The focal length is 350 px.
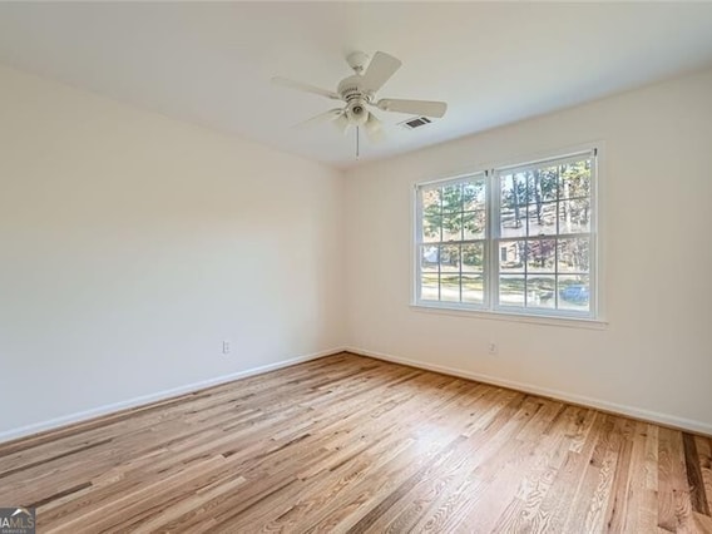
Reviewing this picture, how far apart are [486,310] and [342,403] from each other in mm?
1805

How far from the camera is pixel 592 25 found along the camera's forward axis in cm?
212

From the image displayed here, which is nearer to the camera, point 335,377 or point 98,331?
point 98,331

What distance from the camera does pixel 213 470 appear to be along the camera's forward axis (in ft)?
7.17

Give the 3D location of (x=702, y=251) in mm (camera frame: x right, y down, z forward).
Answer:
(2570, -116, 2588)

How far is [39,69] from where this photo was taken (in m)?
2.60

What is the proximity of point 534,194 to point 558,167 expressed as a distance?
315mm

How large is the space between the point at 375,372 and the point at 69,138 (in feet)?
12.0

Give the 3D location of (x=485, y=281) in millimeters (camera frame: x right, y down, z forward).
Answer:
(1415, 157, 3824)

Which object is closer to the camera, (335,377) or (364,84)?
(364,84)

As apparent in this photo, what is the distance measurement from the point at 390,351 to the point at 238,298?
6.81 ft

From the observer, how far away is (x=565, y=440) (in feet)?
8.23

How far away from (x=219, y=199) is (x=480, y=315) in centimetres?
309

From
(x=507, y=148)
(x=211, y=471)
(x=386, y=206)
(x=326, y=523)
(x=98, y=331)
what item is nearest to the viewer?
(x=326, y=523)

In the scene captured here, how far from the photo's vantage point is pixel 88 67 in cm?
256

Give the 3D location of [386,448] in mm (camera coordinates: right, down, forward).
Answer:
(214, 1259, 2444)

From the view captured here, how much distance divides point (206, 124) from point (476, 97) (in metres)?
2.63

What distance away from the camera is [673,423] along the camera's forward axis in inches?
106

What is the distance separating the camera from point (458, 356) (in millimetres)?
4003

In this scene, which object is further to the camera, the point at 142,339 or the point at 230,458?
the point at 142,339

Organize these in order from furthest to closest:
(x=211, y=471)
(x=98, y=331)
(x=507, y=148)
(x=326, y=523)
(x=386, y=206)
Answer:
(x=386, y=206), (x=507, y=148), (x=98, y=331), (x=211, y=471), (x=326, y=523)

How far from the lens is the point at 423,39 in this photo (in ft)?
7.40

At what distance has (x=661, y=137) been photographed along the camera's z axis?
9.03ft
